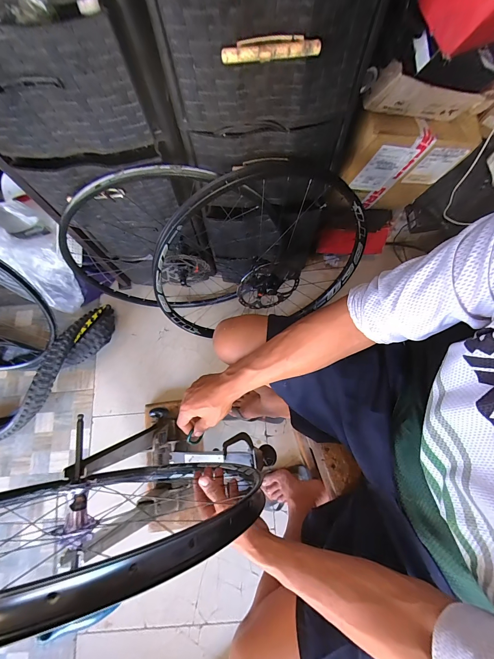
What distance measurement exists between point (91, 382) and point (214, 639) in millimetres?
859

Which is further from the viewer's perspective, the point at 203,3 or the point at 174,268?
the point at 174,268

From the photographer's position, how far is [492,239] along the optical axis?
0.778ft

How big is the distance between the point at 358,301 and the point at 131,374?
0.880 meters

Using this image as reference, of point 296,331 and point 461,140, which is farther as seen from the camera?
point 461,140

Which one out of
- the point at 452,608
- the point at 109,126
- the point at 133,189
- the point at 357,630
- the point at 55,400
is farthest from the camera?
the point at 55,400

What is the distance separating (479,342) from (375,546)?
370 mm

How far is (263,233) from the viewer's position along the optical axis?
784 mm

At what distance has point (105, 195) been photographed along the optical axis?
0.595 meters

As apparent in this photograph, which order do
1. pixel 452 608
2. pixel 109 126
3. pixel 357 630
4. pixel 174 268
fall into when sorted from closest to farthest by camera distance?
pixel 452 608, pixel 357 630, pixel 109 126, pixel 174 268

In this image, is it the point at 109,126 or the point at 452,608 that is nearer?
the point at 452,608

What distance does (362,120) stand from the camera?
23.75 inches

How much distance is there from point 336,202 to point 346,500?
0.663 m

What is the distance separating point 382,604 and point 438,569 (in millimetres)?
124

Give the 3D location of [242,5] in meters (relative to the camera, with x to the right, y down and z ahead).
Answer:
(-0.006, -0.422, 0.376)

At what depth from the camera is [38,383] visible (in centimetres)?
89.6

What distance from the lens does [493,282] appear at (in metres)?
0.244

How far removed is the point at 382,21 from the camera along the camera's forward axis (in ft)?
1.389

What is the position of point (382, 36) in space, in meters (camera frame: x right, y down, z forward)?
(0.215, -0.464, 0.456)

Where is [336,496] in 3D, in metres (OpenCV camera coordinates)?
(0.172, 0.321, 0.554)

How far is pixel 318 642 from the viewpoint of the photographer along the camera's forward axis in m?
0.379

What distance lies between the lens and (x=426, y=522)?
382 millimetres

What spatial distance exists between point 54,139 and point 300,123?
0.442 m
